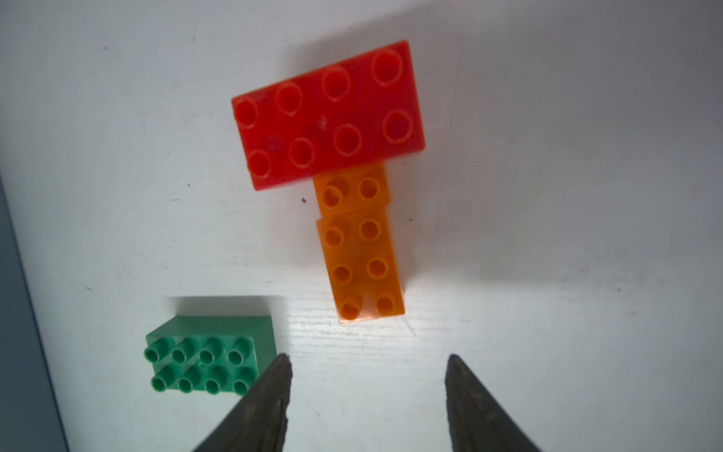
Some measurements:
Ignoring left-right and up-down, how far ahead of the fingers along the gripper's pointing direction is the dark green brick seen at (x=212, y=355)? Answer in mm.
24 millimeters.
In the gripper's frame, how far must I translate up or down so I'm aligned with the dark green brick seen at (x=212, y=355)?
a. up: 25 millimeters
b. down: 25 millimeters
b.
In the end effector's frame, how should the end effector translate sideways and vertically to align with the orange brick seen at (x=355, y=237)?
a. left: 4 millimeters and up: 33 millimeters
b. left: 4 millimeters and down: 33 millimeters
a.
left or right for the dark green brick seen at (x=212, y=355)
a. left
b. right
a.
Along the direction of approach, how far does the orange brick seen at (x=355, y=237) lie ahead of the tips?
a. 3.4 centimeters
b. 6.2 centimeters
a.
